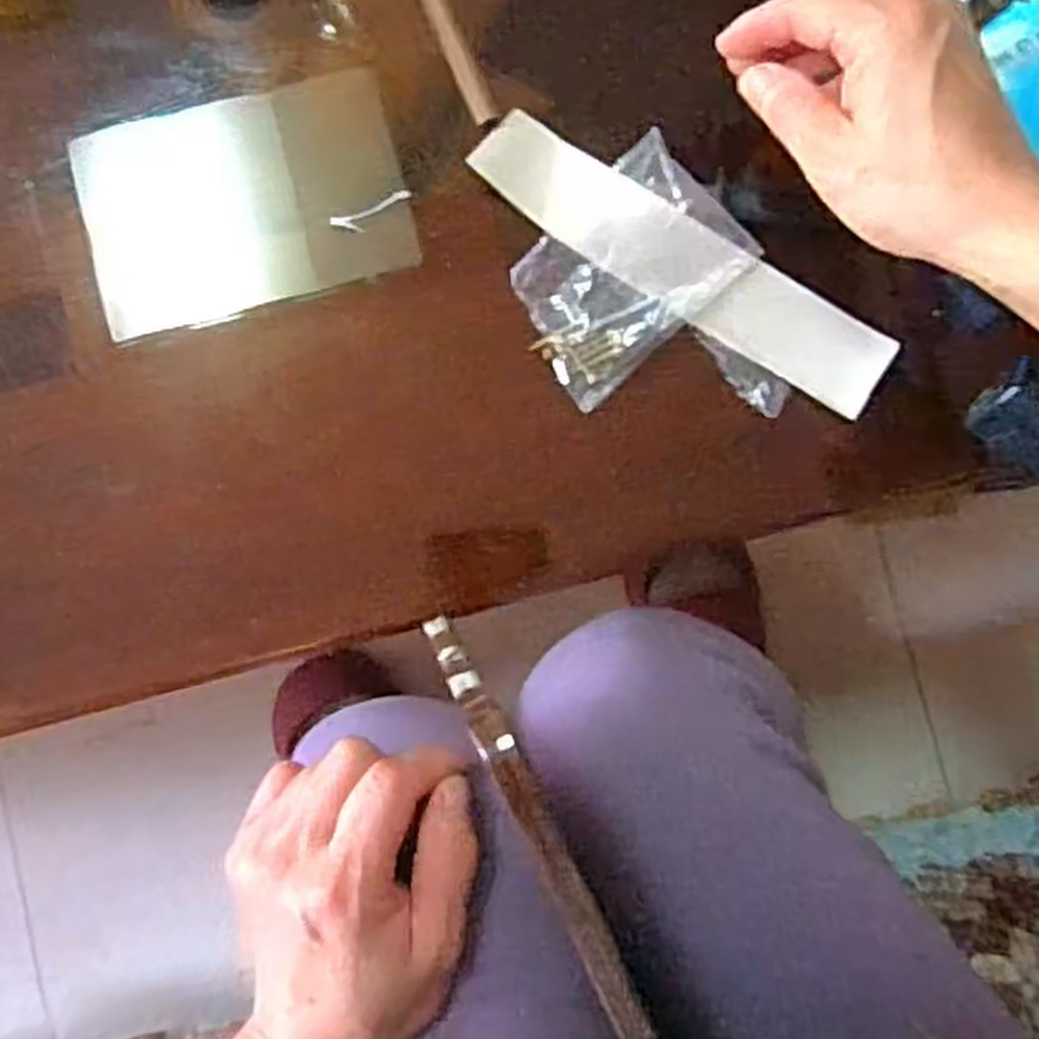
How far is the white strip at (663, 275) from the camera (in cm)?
42.8
